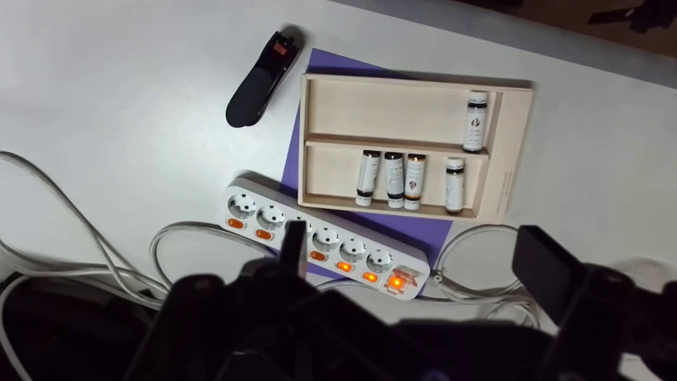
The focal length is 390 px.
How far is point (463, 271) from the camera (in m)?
0.605
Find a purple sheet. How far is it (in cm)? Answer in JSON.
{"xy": [421, 233], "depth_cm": 57.9}
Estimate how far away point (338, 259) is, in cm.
56.6
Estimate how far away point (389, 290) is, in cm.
57.9
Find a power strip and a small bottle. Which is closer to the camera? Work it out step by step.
Power strip: pixel (370, 258), depth ≈ 57.3 cm
Small bottle: pixel (476, 119), depth ≈ 49.2 cm
Comparison: 49.2 < 57.3
Closer: small bottle
